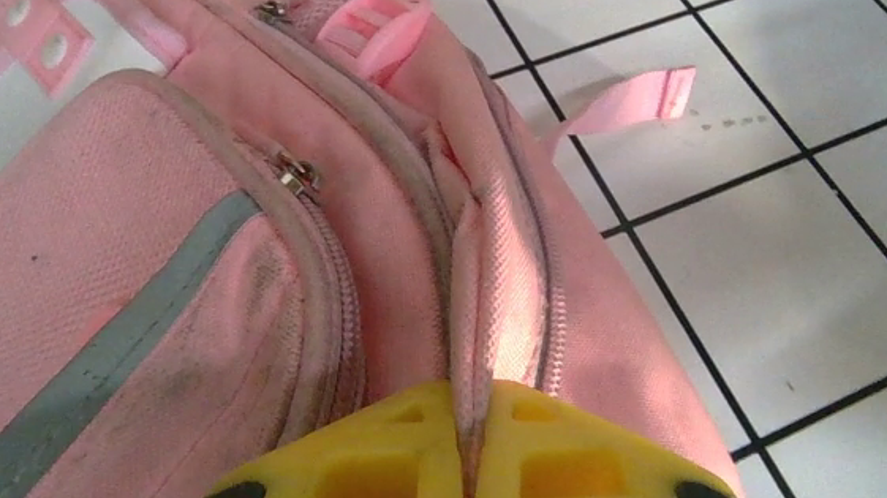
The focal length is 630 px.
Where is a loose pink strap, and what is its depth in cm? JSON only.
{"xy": [631, 101], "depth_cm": 30.3}
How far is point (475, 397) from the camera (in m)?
0.08
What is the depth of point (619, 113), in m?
0.30
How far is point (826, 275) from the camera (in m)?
0.27
